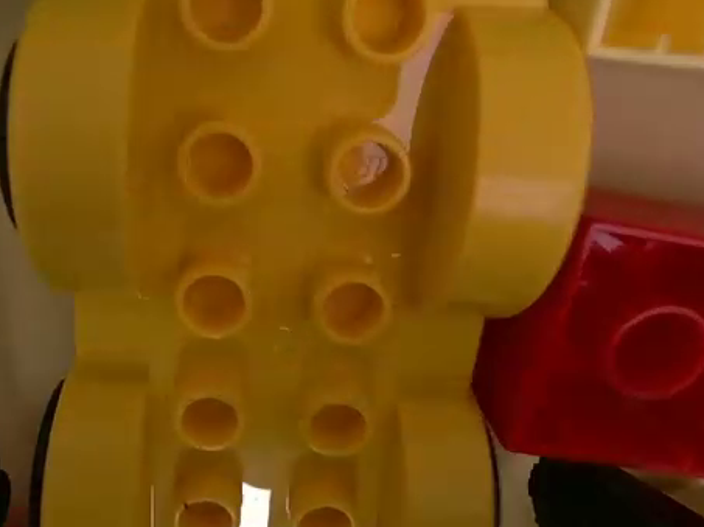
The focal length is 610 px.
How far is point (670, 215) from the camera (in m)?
0.080
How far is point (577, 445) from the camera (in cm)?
7.9
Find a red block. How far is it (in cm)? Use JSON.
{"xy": [619, 370], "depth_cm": 7.6}
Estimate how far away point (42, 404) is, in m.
0.104
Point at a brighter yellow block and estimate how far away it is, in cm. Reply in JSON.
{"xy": [285, 275], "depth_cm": 7.3}
